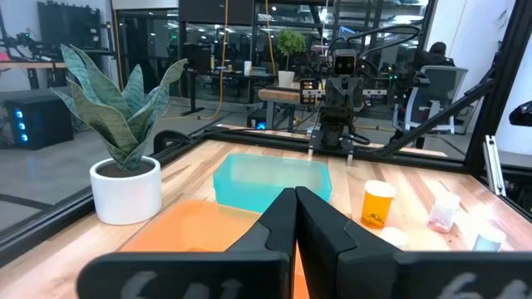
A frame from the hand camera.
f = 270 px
Input: To centre the small bottle at pixel (445, 206) by extending the frame, which side should I extend, left or right?
1: left
2: right
Output: 2
Input: When adding a border on one side to centre the small bottle at pixel (445, 206), which side gets the border, right or left?
1: left
2: right
Output: 2
Input: Hit the white cap at pixel (381, 189) from its left side, as seen in the image: would it move toward the picture's middle?
1: yes
2: no
Output: 2
